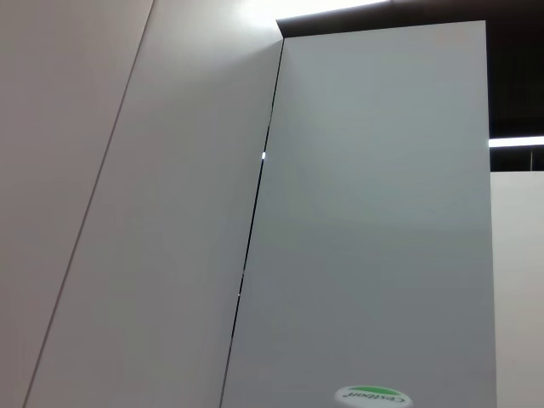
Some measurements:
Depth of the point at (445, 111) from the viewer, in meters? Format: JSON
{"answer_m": 0.942}
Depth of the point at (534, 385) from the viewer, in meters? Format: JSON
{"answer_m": 2.175}
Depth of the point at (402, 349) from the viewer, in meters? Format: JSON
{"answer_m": 0.783}
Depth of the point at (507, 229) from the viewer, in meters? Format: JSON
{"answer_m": 2.451}
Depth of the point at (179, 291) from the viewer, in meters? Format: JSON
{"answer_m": 0.715}
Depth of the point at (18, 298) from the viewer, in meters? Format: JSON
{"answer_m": 0.455}
